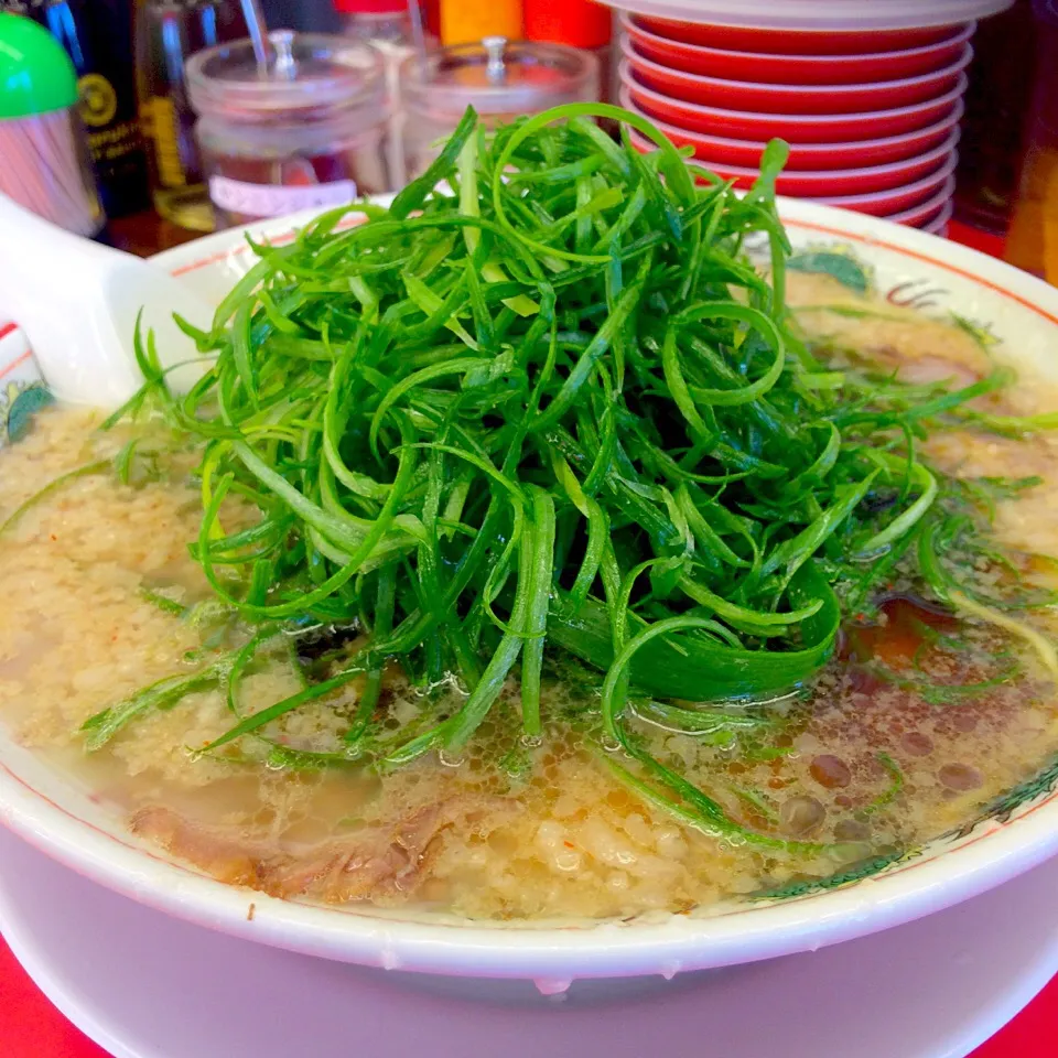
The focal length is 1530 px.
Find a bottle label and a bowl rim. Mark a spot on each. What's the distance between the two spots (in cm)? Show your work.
Bottle label: pixel (277, 196), depth ≈ 65.1 cm
Bowl rim: pixel (798, 90), depth ≈ 62.5 cm
Gap across the image ≈ 22.1 cm
Depth gap = 65.1 − 62.5 = 2.6 cm
Distance = √(gap across the image² + depth gap²) = √(22.1² + 2.6²) = 22.3 cm
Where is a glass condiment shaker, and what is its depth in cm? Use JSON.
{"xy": [289, 125], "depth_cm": 66.6}
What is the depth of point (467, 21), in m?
0.773
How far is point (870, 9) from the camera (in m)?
0.591
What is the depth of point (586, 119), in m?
0.479
